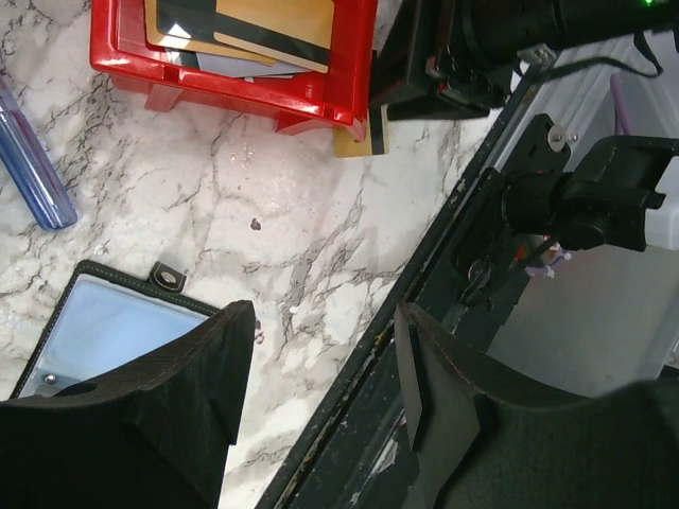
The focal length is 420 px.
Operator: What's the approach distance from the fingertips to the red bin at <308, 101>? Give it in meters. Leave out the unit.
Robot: 0.148
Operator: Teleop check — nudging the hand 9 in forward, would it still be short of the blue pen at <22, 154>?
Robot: no
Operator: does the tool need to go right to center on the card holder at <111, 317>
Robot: no
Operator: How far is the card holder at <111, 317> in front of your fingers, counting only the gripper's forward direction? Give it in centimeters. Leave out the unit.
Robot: 6.3
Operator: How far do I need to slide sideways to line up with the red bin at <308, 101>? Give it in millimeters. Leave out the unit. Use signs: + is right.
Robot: -14
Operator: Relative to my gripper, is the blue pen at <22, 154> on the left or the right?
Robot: left
